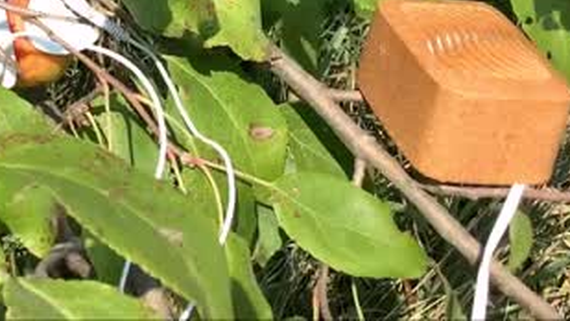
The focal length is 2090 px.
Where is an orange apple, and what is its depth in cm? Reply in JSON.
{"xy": [32, 54], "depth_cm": 82.3}
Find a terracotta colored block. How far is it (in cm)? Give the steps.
Pixel: (463, 91)
Opposite edges: (373, 23), (552, 159)
Size in the image = √((552 − 373)² + (159 − 23)²) = 225 px
Physical size ≈ 7.8 cm
Distance = focal length × physical size / size in the image = 2090 × 7.8 / 225 = 72.5 cm
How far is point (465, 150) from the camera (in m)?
0.714
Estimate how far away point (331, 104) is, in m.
0.846
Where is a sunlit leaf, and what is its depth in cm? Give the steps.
Pixel: (345, 227)
Opposite edges: (275, 185), (423, 272)
Size in the image = √((423 − 275)² + (272 − 185)²) = 172 px
Physical size ≈ 6.5 cm
Distance = focal length × physical size / size in the image = 2090 × 6.5 / 172 = 79.0 cm
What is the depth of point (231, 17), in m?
0.811
